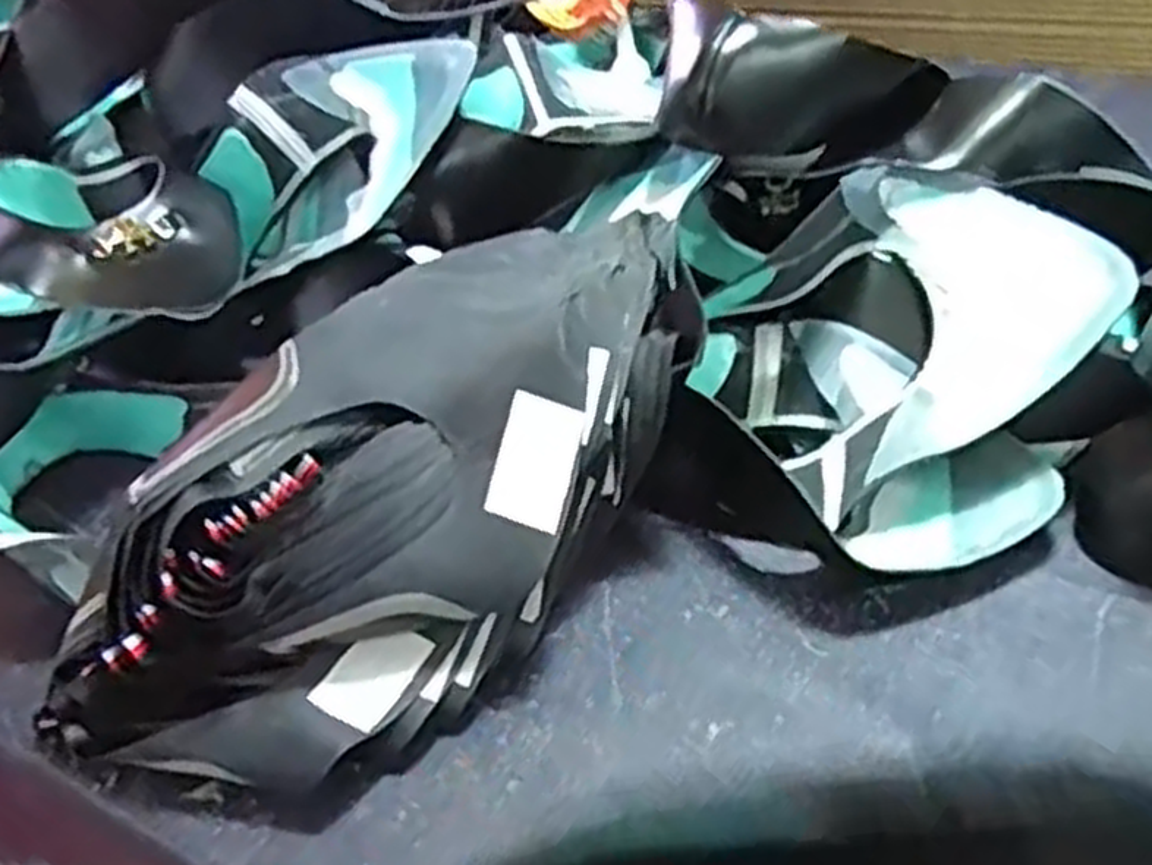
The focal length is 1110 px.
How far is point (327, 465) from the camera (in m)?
0.452
